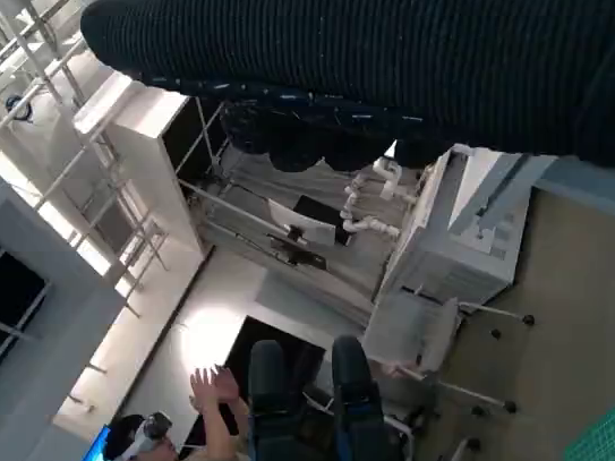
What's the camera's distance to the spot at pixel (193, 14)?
7.8 cm
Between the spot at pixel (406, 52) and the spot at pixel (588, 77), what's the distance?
2.4 cm
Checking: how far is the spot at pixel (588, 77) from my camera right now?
5.9 cm
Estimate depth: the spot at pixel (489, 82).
6.4 cm
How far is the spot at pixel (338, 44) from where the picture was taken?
6.9 cm
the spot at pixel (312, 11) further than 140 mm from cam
No
